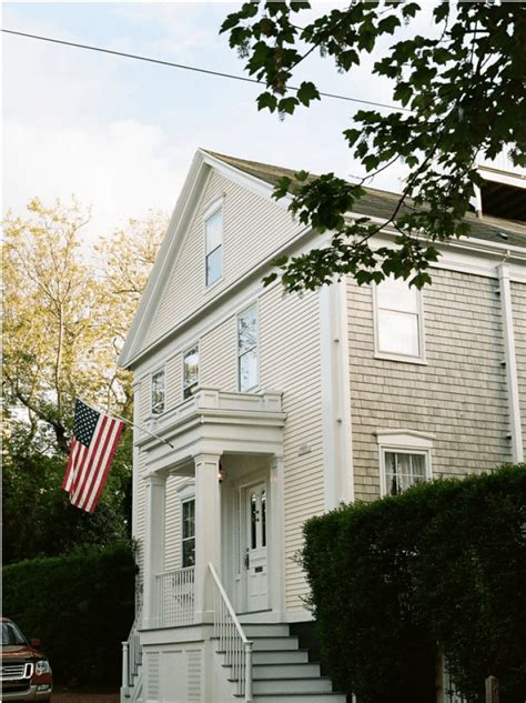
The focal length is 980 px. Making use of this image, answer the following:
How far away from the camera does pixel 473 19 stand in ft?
28.0

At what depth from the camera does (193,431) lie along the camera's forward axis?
1697 centimetres

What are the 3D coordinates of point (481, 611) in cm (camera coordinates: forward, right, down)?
(1089, 241, 287)

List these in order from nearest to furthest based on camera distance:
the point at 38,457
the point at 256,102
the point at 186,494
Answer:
the point at 256,102 → the point at 186,494 → the point at 38,457

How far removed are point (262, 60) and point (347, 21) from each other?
0.83 meters

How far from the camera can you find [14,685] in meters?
16.0

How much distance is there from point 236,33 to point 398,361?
943 centimetres

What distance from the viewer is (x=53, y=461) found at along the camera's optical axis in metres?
34.6

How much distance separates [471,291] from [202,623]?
7684 millimetres

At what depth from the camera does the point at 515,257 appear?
18.6 metres

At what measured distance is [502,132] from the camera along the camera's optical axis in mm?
8219

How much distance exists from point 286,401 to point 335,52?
955 cm

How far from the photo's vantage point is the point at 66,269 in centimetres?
3503

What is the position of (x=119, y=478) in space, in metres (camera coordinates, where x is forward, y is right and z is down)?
(34.69, -5.07, 4.46)

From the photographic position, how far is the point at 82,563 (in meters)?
23.7

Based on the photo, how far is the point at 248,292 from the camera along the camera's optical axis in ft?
64.2

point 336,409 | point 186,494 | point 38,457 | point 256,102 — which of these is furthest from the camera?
point 38,457

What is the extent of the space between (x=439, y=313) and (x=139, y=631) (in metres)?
8.28

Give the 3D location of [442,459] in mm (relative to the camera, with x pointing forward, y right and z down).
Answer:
(16875, 3074, 1847)

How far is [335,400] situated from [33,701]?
698cm

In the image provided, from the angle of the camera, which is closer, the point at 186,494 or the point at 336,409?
the point at 336,409

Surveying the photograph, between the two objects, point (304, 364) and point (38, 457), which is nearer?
point (304, 364)

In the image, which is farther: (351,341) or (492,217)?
(492,217)
